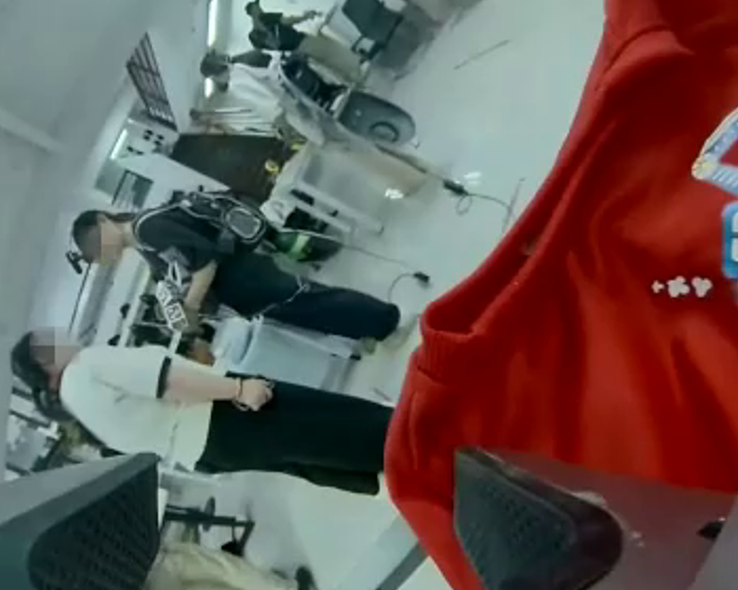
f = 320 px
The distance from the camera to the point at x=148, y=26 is 2.2 m.
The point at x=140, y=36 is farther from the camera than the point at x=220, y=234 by 1.0 m.
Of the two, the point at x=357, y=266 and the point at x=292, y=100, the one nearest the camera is the point at x=292, y=100.
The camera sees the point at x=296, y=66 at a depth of 1.4 m.
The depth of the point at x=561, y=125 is 1.3 m.
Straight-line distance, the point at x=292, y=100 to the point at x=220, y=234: 0.9 m.
